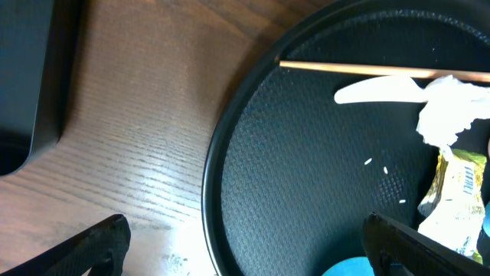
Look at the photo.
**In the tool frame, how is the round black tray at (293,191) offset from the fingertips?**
Right by 4.4 centimetres, down by 7.4 centimetres and forward by 11.7 centimetres.

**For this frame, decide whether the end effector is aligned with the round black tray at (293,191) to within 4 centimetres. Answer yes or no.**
No.

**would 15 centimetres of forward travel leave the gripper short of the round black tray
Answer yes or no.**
No.

